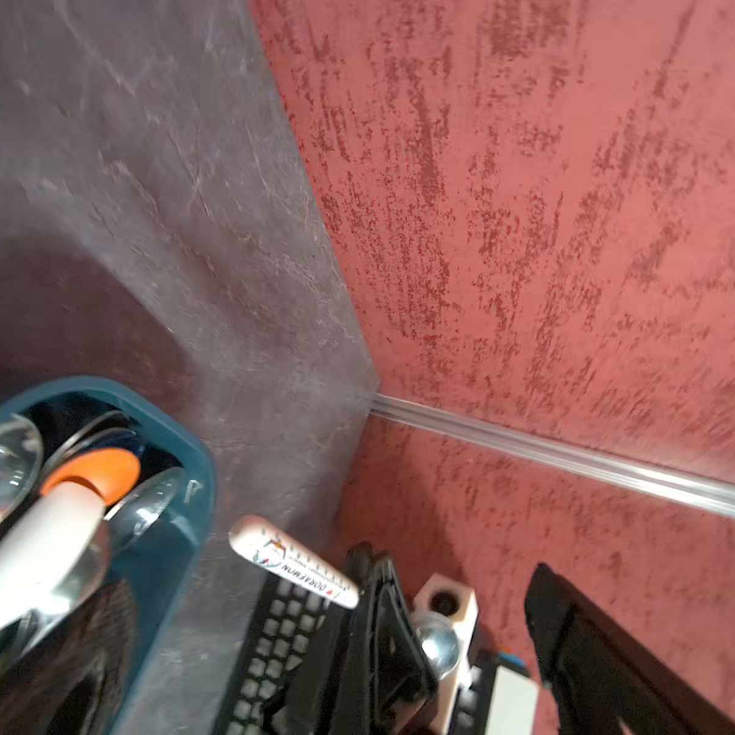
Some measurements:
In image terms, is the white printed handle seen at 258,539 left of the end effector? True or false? True.
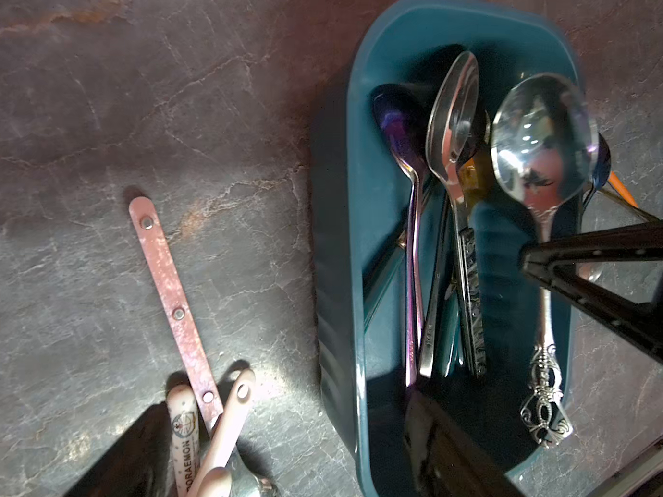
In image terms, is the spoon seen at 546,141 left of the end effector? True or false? False.
